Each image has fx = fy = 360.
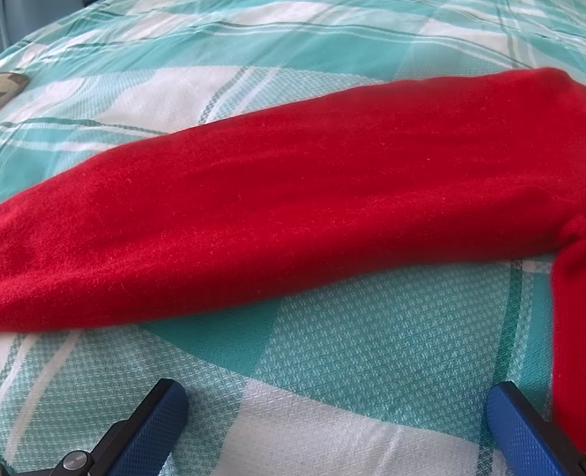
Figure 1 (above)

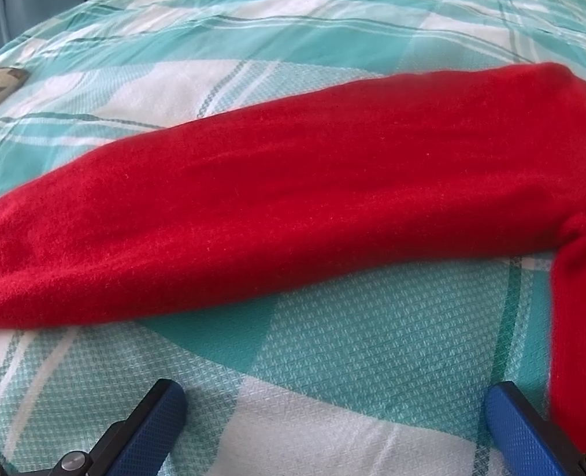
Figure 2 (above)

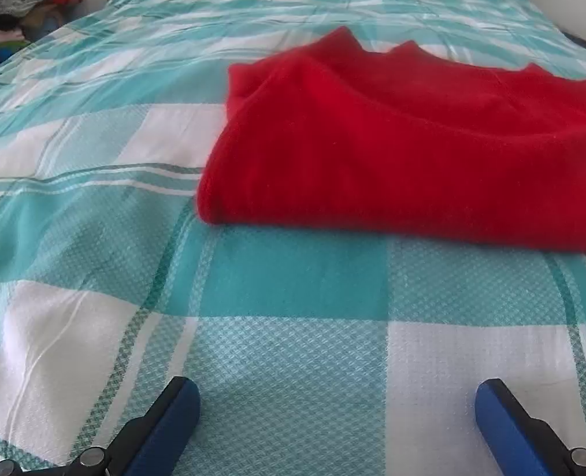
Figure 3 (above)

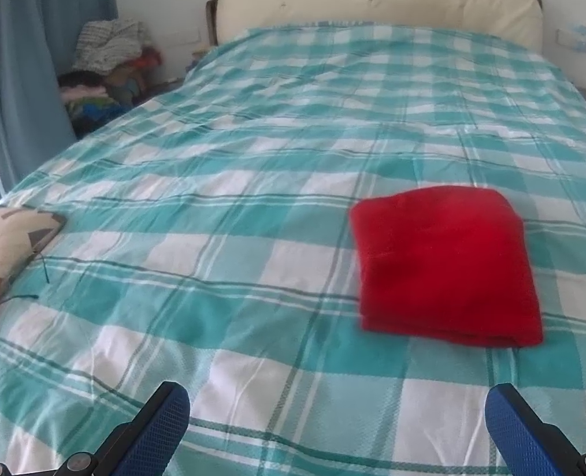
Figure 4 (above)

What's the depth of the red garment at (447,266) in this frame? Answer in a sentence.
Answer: In camera coordinates, the red garment at (447,266) has a depth of 13.3 inches.
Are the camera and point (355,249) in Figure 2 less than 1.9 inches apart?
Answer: No.
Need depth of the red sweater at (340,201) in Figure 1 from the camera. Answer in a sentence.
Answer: The z-distance from the camera to the red sweater at (340,201) in Figure 1 is 5.0 inches.
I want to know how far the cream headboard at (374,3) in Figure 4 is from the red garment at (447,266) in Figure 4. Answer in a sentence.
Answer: A string stretched from the cream headboard at (374,3) in Figure 4 to the red garment at (447,266) in Figure 4 would measure 60.0 inches.
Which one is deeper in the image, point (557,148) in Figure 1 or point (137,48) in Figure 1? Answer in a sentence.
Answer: Between point (137,48) in Figure 1 and point (557,148) in Figure 1, the one lying at greater depth is point (137,48) in Figure 1.
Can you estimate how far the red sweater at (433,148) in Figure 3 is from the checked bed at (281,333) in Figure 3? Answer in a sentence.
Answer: The straight-line distance between the checked bed at (281,333) in Figure 3 and the red sweater at (433,148) in Figure 3 is 4.1 inches.
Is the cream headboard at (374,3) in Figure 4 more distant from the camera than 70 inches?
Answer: No.
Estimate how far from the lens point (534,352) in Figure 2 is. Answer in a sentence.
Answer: From where the picture was taken, point (534,352) in Figure 2 is about 3.4 inches away.
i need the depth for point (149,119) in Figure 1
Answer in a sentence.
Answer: The range from the camera to point (149,119) in Figure 1 is 7.5 inches.
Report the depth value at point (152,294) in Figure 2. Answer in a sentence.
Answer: The camera's distance to point (152,294) in Figure 2 comes out to 4.2 inches.
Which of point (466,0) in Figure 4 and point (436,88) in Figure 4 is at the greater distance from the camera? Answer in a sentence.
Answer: Checking point (466,0) in Figure 4 against point (436,88) in Figure 4, the farther from the camera turns out to be point (466,0) in Figure 4.
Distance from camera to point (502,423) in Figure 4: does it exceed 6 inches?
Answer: No.
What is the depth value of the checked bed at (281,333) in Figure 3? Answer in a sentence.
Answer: Relative to the camera, the checked bed at (281,333) in Figure 3 sits at a depth of 4.6 inches.
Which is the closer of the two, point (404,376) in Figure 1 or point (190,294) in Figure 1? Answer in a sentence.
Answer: Between point (404,376) in Figure 1 and point (190,294) in Figure 1, the one that comes first in depth is point (404,376) in Figure 1.
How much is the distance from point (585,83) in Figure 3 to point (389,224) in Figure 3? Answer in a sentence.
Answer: The segment joining point (585,83) in Figure 3 and point (389,224) in Figure 3 has a length of 12.1 inches.
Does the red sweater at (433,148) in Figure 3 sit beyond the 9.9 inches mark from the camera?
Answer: No.
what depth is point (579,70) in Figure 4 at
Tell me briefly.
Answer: Point (579,70) in Figure 4 is at a depth of 50.8 inches.
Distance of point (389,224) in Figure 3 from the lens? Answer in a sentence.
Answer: Point (389,224) in Figure 3 lies at roughly 5.6 inches from the camera.
